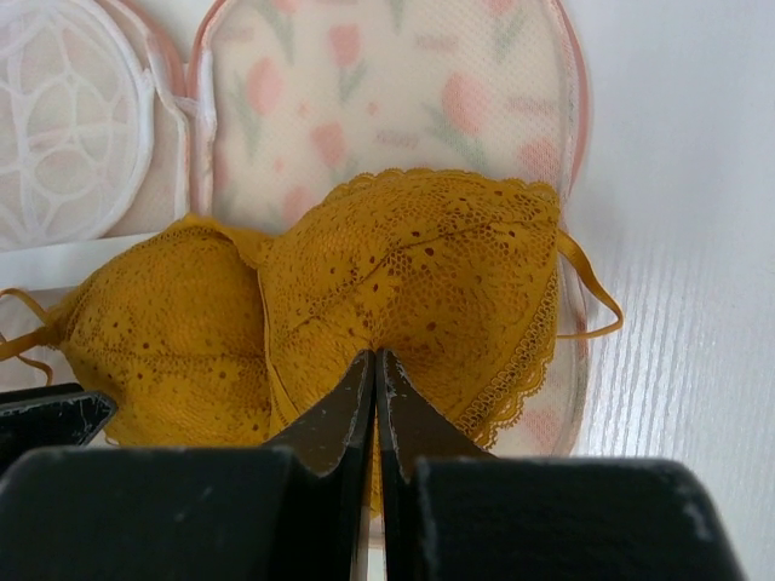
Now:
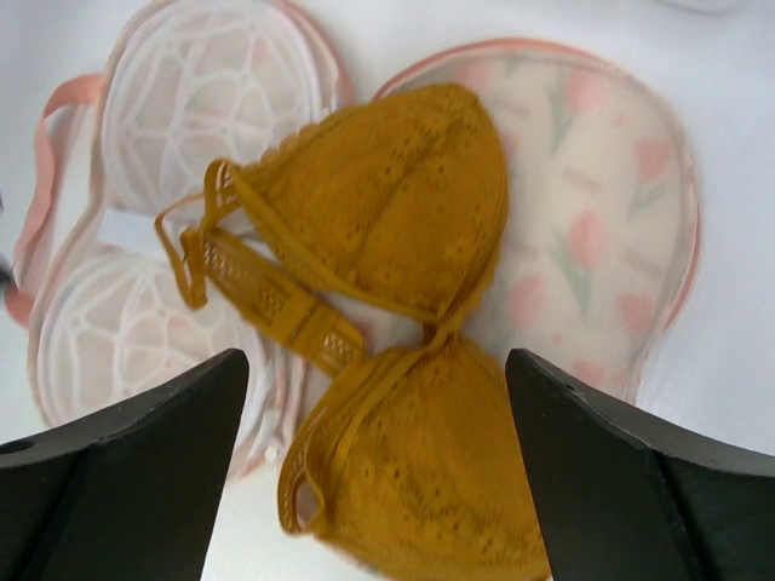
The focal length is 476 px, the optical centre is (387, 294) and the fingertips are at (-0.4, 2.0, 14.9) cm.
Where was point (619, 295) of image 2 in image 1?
[518, 151]
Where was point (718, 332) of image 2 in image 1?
[635, 146]
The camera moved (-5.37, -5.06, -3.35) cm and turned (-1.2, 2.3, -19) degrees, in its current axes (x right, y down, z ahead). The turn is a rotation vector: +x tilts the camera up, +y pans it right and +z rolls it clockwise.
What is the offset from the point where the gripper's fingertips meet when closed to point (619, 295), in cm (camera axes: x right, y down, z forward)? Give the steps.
Match in image 1: (518, 151)
Lens distortion: small
Corrected for the turn = (518, 151) rotated by (1.2, -2.3, 19) degrees = (539, 189)
Parallax in y = 189 - 295 = -106 px
Pixels from centre = 189 - 294 = -105 px
Depth = (focal length · move down - pixels from centre · move ahead) / parallax = (476 · (-5.06) - (-105) · (-3.35)) / (-106) = (-2408.56 - 351.75) / (-106) = -2760.31 / (-106) = 26.0 cm
Right of the camera = (x - centre x) · depth / focal length = (619 - 387) · 26.0 / 476 = 12.7 cm
Down from the camera = (y - centre y) · depth / focal length = (295 - 294) · 26.0 / 476 = 0.1 cm
Offset = (right, down, depth) - fingertips = (12.7, 0.1, 26.0) - (-0.4, 2.0, 14.9) = (13.1, -1.9, 11.1) cm
Between the fingers? no
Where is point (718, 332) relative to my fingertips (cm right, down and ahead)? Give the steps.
Match in image 1: (635, 146)
Lens distortion: small
Corrected for the turn = (635, 146) rotated by (1.2, -2.3, 19) degrees = (648, 223)
Parallax in y = 223 - 332 = -109 px
Pixels from centre = 223 - 294 = -71 px
Depth = (focal length · move down - pixels from centre · move ahead) / parallax = (476 · (-5.06) - (-71) · (-3.35)) / (-109) = (-2408.56 - 237.85) / (-109) = -2646.41 / (-109) = 24.3 cm
Right of the camera ≈ 17.2 cm
Down from the camera ≈ 2.0 cm
Offset = (right, down, depth) - fingertips = (17.2, 2.0, 24.3) - (-0.4, 2.0, 14.9) = (17.6, 0.0, 9.4) cm
Between the fingers? no
